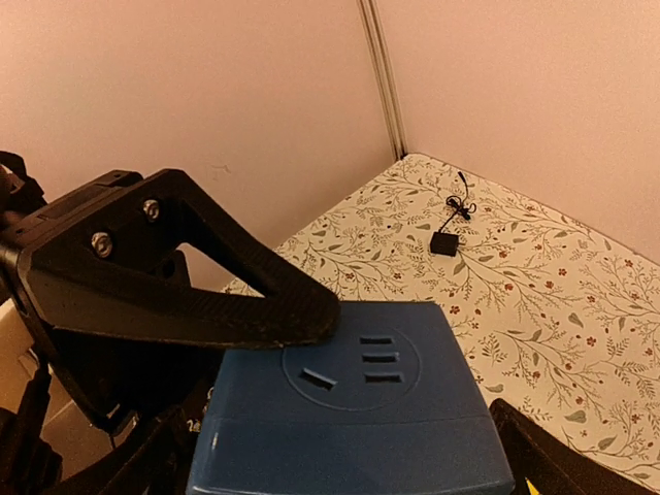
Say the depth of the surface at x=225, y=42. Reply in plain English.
It's 55.9cm away.

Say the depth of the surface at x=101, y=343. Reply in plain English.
It's 9.6cm away.

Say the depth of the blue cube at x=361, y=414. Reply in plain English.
It's 6.7cm away.

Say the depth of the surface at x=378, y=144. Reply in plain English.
It's 90.0cm away.

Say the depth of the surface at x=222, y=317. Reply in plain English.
It's 7.6cm away.

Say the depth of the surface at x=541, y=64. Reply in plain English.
It's 46.3cm away.

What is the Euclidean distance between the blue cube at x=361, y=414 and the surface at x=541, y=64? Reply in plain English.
Looks like 62.5cm.

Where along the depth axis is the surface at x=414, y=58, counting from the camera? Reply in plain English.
Estimated at 68.7cm.

